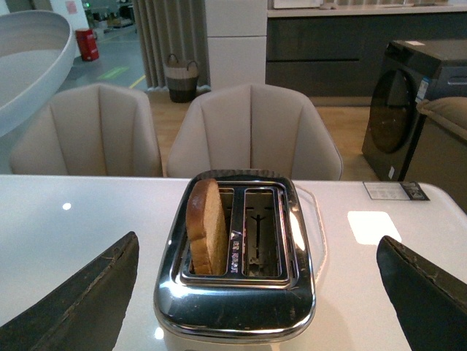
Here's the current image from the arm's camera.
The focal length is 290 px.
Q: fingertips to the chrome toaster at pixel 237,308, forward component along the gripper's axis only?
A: 8.6 cm
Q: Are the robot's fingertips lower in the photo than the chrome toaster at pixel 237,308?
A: no
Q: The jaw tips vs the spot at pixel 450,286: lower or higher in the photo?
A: higher
